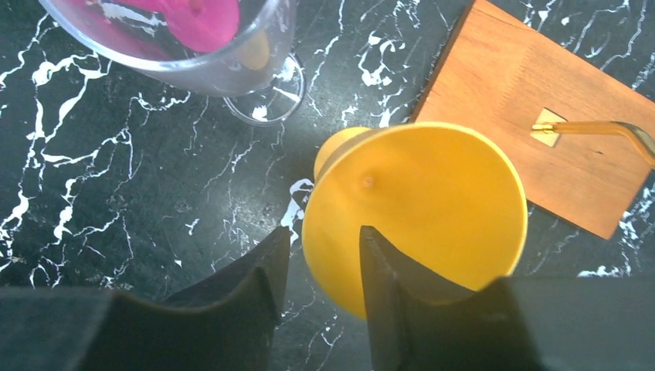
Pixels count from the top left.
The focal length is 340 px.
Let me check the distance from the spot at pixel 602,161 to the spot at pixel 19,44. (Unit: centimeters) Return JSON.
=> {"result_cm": 47.8}
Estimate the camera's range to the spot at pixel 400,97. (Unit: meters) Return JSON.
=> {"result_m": 0.282}
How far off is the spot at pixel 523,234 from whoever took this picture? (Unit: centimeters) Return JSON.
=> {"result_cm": 13.4}
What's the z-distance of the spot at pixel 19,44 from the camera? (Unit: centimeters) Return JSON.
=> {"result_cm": 24.9}
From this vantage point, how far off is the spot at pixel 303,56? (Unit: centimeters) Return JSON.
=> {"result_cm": 26.9}
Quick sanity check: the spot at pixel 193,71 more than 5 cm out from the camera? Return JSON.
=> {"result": true}
